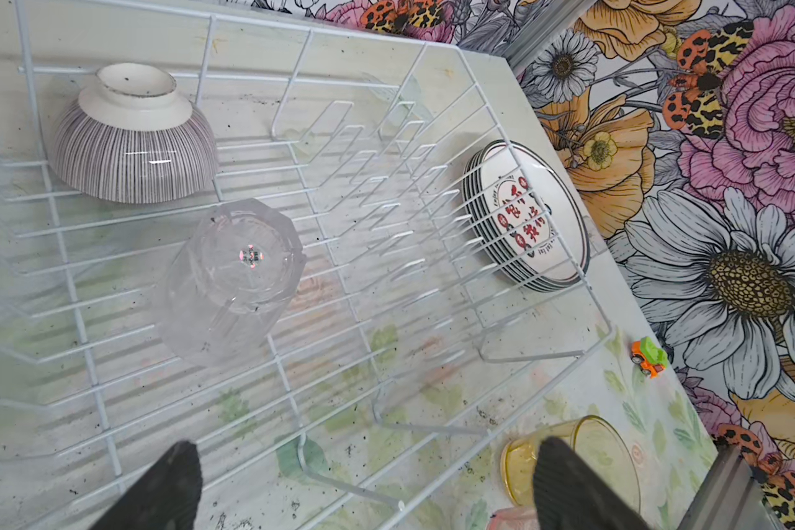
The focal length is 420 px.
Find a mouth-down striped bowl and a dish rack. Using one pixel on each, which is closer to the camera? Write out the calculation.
Mouth-down striped bowl: pixel (131, 149), depth ≈ 27.3 cm
Dish rack: pixel (72, 398), depth ≈ 24.4 cm
Depths: 24.4 < 27.3
Answer: dish rack
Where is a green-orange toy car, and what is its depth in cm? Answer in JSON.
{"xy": [648, 356], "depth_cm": 59.0}
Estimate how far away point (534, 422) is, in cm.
45.5
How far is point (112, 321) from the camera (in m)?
0.290
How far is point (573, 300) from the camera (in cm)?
59.2
